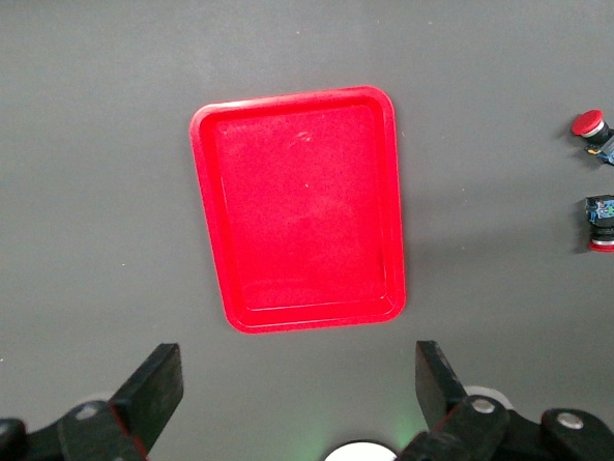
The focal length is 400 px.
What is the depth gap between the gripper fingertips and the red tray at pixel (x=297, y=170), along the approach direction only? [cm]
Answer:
around 40.0 cm
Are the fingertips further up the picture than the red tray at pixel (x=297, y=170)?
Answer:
no
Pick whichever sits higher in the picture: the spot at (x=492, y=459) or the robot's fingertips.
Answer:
the robot's fingertips
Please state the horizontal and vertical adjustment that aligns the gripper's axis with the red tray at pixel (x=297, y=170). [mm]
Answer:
left: 28 mm and up: 92 mm
